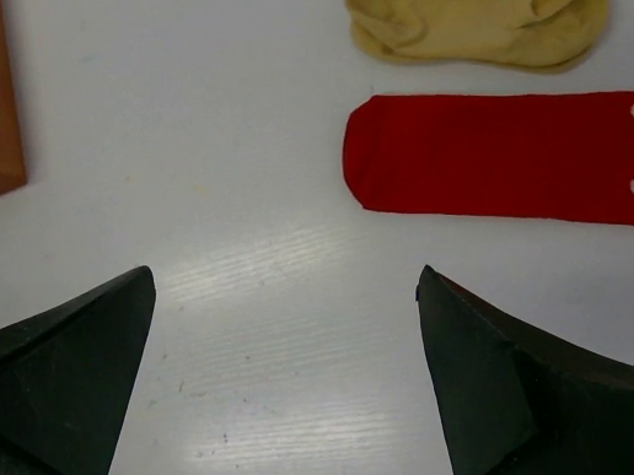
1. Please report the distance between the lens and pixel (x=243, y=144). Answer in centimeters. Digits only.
37.1
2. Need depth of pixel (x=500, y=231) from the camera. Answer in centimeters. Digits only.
31.4
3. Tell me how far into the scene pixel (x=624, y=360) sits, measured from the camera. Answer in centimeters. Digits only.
29.1
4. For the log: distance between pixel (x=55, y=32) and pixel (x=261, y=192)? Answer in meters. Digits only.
0.266
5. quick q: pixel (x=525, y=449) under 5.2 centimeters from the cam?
No.
